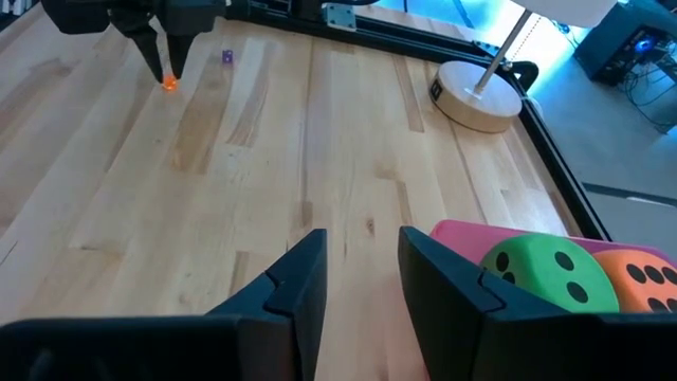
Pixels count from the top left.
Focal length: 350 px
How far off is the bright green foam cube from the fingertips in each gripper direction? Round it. 15 cm to the right; 9 cm down; 14 cm forward
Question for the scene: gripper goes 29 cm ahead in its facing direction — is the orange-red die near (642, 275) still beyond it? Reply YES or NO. NO
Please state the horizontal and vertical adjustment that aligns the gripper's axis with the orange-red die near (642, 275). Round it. 24 cm to the right; 11 cm down
